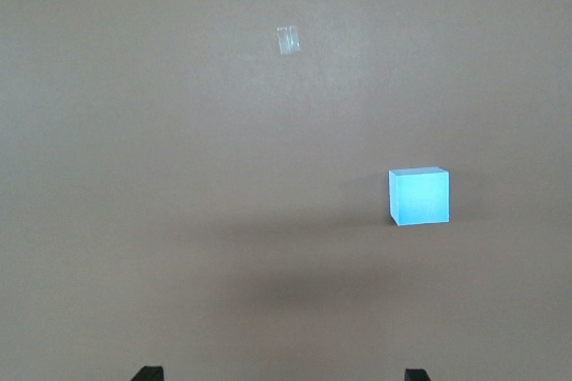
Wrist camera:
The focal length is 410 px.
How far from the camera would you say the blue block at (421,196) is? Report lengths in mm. 484 millimetres
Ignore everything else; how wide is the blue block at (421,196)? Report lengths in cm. 7.0 centimetres
